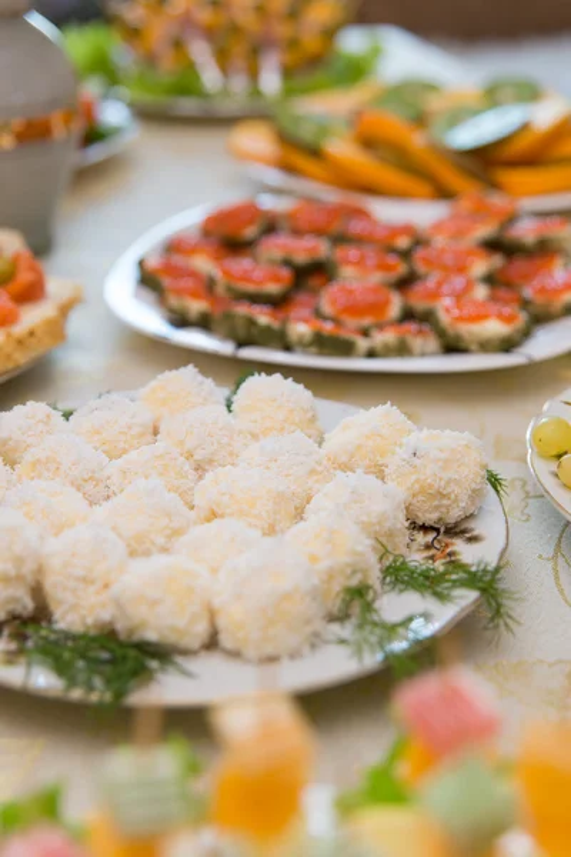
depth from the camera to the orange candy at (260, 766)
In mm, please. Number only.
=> 374
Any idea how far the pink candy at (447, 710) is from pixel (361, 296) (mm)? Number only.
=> 414
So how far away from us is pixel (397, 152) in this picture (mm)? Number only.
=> 1073
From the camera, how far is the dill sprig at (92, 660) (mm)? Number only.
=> 502
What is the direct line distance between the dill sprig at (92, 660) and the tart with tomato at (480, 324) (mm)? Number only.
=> 313
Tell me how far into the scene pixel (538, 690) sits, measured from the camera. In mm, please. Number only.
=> 531
